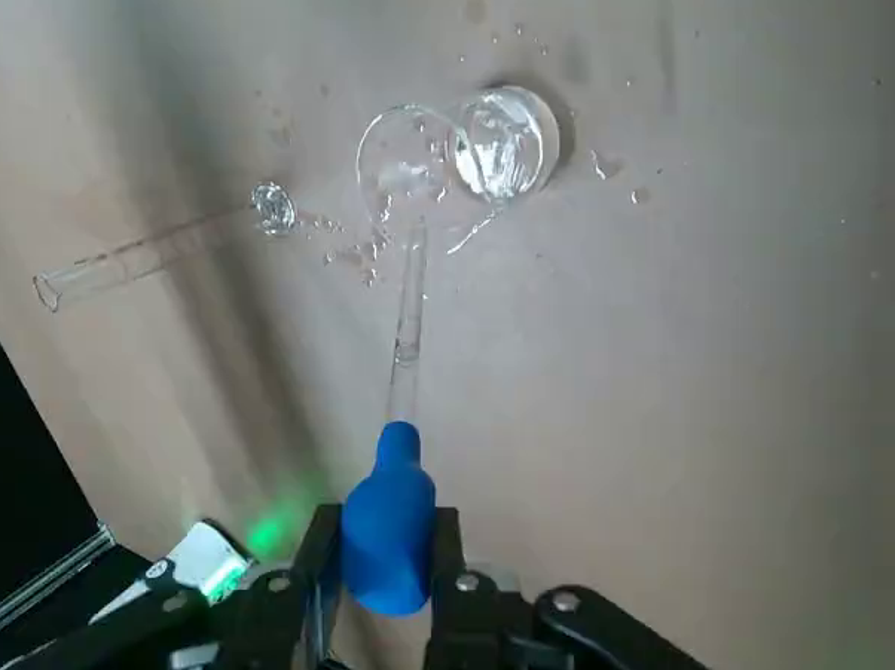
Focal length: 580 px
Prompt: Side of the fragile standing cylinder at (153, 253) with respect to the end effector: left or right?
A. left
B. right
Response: A. left

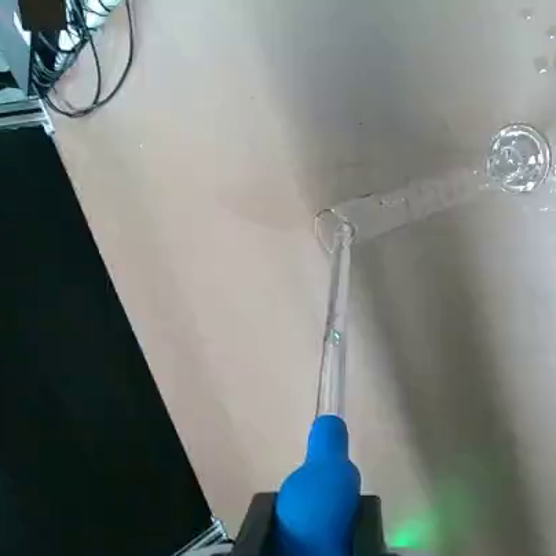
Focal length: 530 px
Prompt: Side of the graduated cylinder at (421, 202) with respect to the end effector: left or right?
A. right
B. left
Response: A. right

